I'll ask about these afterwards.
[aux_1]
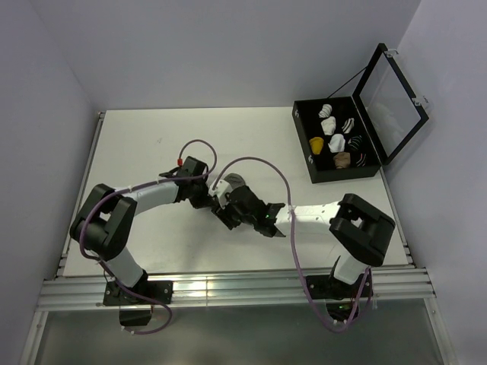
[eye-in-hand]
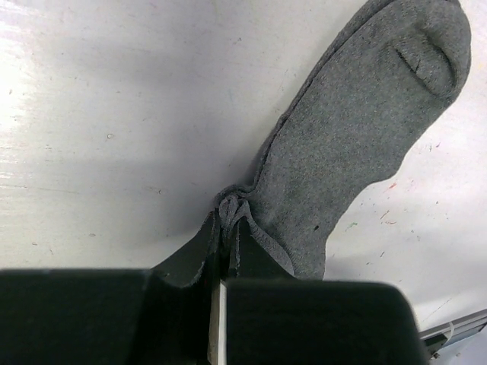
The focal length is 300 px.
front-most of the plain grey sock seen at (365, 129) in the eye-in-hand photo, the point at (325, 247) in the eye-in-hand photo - The plain grey sock seen at (365, 129) in the eye-in-hand photo
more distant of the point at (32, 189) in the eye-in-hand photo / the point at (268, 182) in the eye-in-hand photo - The point at (268, 182) in the eye-in-hand photo
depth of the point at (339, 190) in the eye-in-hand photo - 18.2 centimeters
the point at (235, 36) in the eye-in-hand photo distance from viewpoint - 11.5 centimeters
